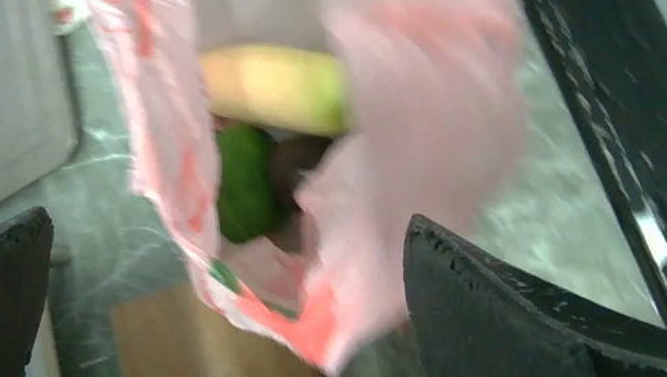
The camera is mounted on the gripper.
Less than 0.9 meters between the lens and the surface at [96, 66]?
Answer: yes
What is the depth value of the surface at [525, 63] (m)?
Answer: 0.425 meters
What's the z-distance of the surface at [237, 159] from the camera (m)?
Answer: 0.468 meters
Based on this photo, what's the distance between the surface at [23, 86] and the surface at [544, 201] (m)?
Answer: 0.598 meters
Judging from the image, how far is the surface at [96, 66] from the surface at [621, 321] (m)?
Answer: 0.635 meters
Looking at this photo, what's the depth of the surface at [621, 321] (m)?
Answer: 0.092 meters
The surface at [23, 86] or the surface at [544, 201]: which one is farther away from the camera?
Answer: the surface at [23, 86]
